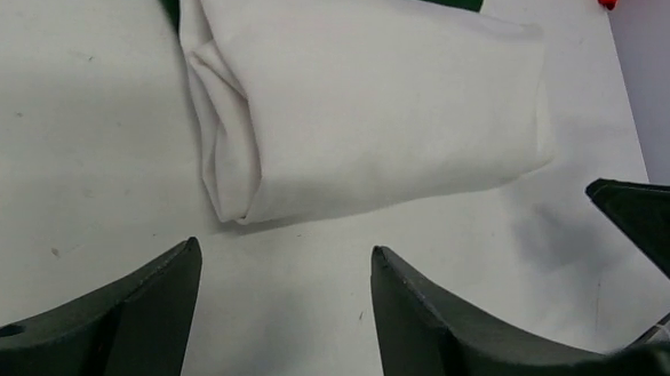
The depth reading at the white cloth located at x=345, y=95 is 20 cm.
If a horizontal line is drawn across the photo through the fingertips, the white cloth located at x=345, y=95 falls above it.
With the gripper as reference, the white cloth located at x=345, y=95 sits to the right.
